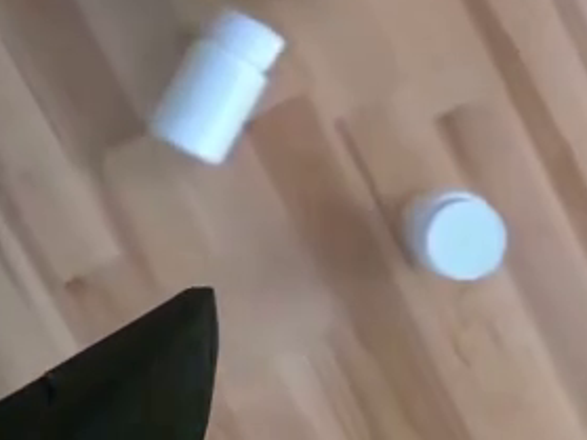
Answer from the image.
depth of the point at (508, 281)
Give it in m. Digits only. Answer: 0.368
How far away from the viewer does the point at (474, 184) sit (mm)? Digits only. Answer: 363
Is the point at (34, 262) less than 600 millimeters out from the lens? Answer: yep
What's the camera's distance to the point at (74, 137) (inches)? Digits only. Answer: 14.4
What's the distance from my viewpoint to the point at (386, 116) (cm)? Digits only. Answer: 36.0
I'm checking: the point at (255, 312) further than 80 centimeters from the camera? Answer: nope
